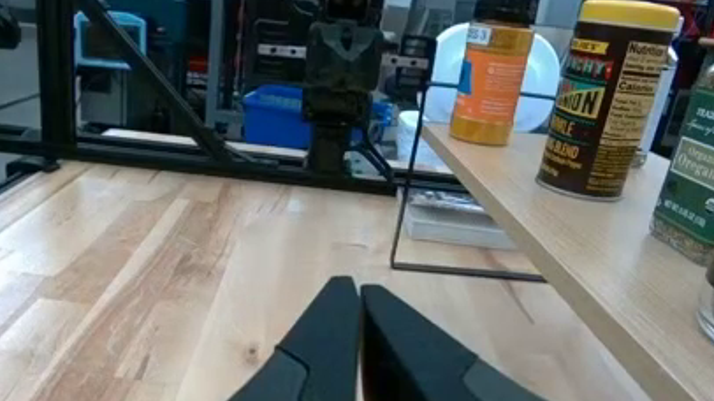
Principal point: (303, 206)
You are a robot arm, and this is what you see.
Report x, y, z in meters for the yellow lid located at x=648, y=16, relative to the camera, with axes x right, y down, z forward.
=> (0.177, -0.099, 0.291)
